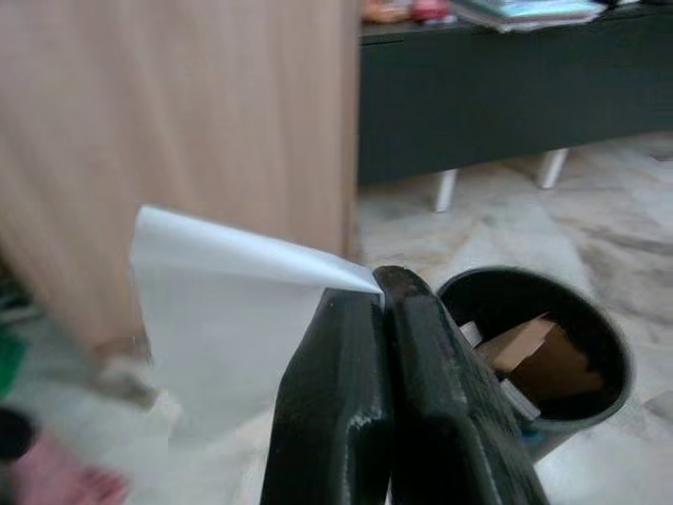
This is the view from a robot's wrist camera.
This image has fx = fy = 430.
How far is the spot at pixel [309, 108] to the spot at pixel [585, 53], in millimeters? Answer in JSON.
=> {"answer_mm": 673}
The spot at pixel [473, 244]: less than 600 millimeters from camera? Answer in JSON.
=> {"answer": false}
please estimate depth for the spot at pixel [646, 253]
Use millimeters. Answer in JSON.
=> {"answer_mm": 1099}
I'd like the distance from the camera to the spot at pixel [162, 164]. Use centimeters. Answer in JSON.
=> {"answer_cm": 61.8}
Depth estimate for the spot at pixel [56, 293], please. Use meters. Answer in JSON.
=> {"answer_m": 0.736}
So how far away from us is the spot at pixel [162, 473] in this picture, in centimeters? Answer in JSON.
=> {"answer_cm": 75.2}
